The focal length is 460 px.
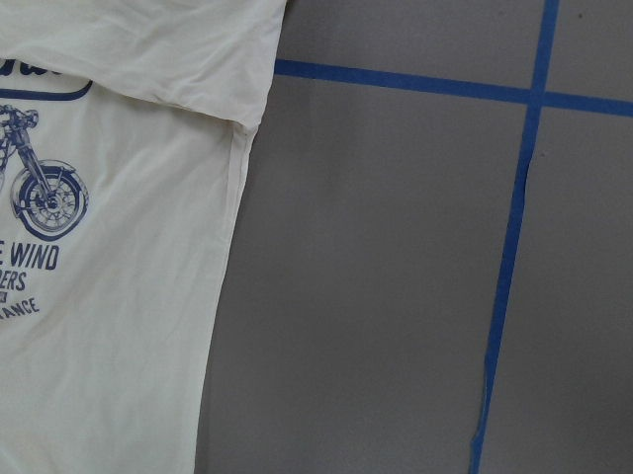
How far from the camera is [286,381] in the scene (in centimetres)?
33.7

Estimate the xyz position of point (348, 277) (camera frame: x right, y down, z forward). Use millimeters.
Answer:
(22, 31, 329)

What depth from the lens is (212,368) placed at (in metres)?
0.334

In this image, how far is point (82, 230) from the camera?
0.313 metres

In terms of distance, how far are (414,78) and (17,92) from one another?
0.871ft

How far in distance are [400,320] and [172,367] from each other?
168mm

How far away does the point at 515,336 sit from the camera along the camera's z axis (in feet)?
1.105

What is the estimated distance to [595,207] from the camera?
0.327 m

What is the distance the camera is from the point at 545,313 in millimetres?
335

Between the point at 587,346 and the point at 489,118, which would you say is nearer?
the point at 489,118

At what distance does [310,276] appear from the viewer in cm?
32.8

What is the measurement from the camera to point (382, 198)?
322mm

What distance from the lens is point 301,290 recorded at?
0.329 m

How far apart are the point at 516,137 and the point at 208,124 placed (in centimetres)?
21.3

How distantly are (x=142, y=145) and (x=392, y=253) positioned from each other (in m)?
0.186

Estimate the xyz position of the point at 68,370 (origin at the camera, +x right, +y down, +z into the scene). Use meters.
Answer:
(-0.177, 0.097, 0.325)

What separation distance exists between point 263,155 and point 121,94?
0.099 meters

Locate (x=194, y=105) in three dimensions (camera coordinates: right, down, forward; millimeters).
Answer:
(-79, -84, 294)

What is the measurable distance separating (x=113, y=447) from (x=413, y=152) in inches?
12.05

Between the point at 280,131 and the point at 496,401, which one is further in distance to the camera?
the point at 496,401

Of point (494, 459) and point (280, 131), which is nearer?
point (280, 131)
